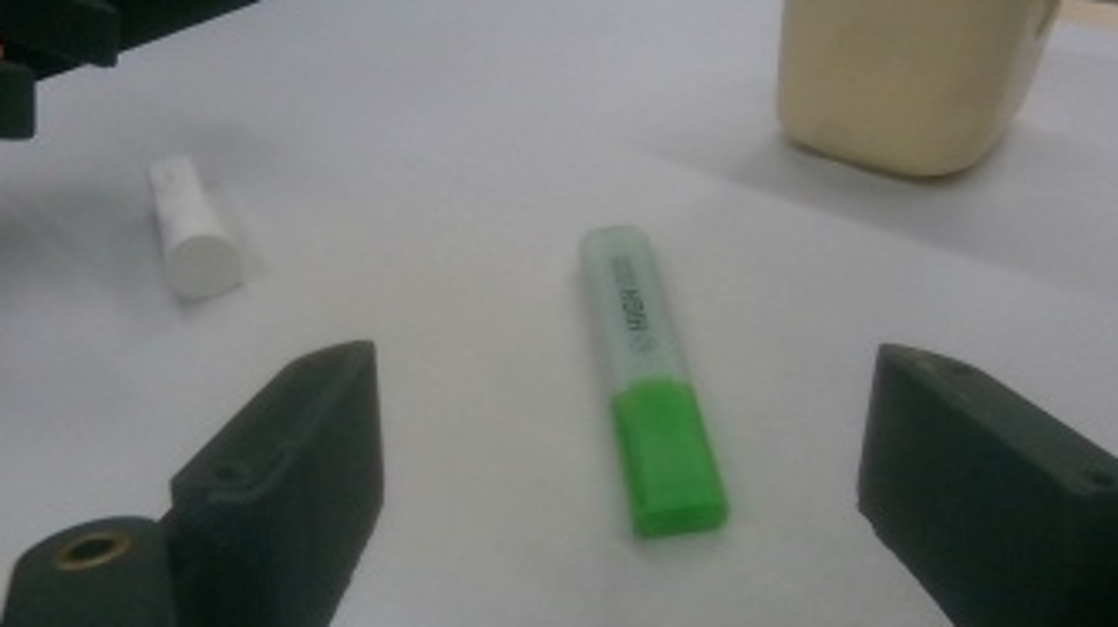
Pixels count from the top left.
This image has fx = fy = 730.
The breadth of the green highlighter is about 2.1 centimetres.
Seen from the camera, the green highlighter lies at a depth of 18.5 centimetres.
